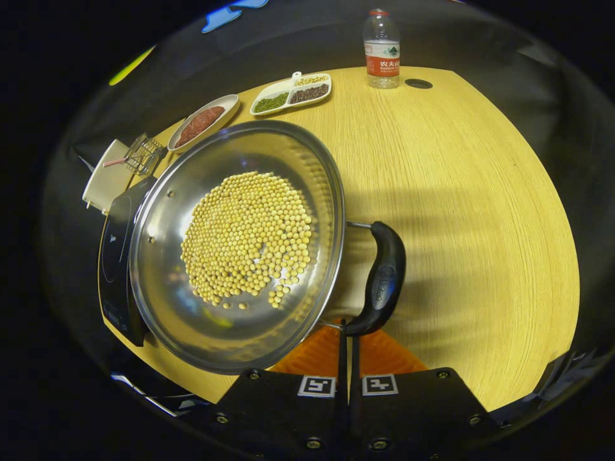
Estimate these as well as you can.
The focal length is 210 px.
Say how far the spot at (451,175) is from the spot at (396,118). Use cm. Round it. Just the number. 13
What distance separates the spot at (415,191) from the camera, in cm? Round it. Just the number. 19
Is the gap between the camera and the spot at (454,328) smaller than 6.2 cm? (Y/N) N.
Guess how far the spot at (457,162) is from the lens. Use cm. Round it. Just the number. 19
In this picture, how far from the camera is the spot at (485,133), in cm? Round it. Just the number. 18
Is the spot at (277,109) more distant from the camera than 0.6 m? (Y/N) N.
